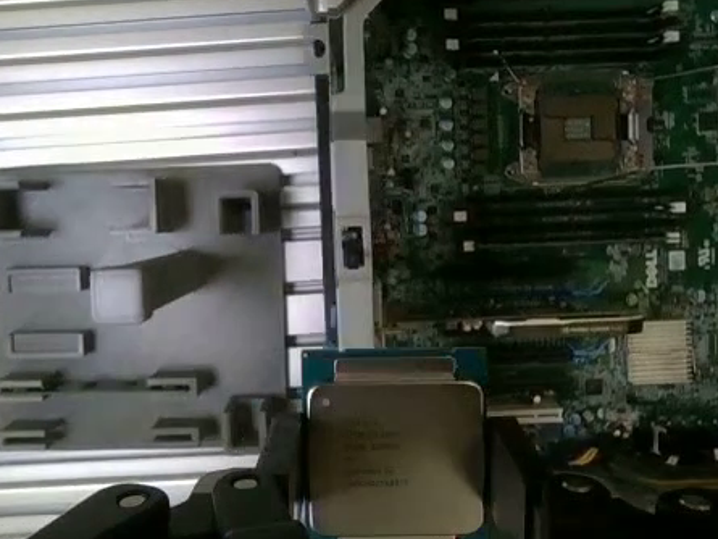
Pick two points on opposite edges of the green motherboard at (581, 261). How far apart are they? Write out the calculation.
Real span ≈ 30.4 cm
Edges: (572, 1), (587, 433)
Apparent span = sqrt((587 - 572)^2 + (433 - 1)^2) = 432 px
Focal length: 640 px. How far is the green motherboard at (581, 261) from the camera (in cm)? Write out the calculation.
Distance = focal length * real span / apparent span = 640 * 30.4 / 432 = 45.0 cm
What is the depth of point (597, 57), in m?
0.439
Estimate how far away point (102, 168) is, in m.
0.461
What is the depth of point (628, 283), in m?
0.447
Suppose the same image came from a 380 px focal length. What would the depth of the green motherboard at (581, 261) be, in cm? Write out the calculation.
Distance = focal length * real span / apparent span = 380 * 30.4 / 432 = 26.7 cm
